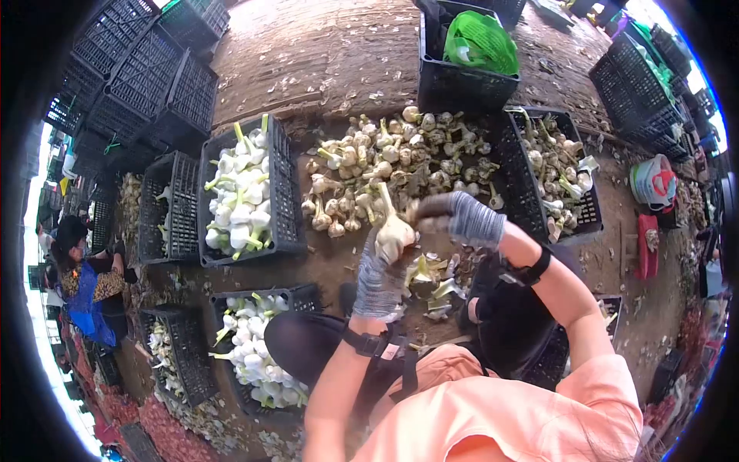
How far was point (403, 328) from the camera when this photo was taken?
2.553 feet

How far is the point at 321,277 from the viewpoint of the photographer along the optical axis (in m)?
0.811

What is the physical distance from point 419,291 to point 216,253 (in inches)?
27.00

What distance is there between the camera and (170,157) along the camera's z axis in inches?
26.80

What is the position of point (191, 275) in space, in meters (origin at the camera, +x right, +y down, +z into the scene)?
(-0.897, 0.195, 0.870)

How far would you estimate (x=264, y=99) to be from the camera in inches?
31.17

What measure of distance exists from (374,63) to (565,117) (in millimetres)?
795

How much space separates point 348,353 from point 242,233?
450 mm

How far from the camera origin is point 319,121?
2.774 ft

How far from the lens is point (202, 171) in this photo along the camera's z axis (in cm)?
64.4

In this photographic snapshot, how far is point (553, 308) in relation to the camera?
0.283 meters

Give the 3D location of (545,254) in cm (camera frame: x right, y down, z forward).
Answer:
(23.2, 2.7, 26.6)

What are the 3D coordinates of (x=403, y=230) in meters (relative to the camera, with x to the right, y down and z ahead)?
(0.034, -0.006, 0.323)

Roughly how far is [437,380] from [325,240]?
0.596 m

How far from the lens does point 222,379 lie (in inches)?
31.37

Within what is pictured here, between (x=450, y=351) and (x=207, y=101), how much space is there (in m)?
1.388

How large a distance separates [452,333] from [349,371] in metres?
0.572

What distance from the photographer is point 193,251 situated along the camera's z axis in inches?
30.68
